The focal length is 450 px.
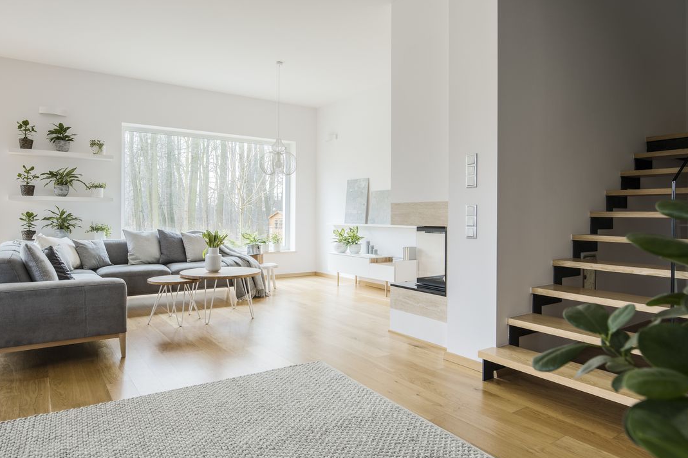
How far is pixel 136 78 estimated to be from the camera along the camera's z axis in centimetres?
648

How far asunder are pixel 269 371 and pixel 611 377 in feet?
6.76

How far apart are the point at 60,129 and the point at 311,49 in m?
3.40

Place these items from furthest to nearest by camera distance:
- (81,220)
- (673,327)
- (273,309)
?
1. (81,220)
2. (273,309)
3. (673,327)

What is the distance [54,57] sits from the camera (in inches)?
220

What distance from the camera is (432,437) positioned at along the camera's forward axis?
2.22 m

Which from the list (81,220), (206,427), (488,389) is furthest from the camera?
(81,220)

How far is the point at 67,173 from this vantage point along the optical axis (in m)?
5.93

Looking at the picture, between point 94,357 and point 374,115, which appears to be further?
point 374,115

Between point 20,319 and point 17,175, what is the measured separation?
3.60 m

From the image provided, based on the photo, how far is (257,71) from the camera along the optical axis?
6.11 metres

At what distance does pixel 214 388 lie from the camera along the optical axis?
9.16ft

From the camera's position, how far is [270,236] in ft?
25.9

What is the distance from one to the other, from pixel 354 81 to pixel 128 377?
16.5ft

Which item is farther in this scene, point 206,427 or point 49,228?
point 49,228

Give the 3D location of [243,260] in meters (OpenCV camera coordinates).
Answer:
(-1.31, 0.41, 5.92)

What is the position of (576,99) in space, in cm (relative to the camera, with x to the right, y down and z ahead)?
(183, -102, 358)

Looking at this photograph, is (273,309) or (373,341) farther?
(273,309)

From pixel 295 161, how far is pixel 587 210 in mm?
5297

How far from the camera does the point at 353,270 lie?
6.64 m

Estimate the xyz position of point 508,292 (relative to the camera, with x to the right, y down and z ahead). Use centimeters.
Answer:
(113, 43, 314)

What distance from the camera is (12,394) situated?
271cm

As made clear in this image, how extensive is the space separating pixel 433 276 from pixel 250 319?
1966 millimetres
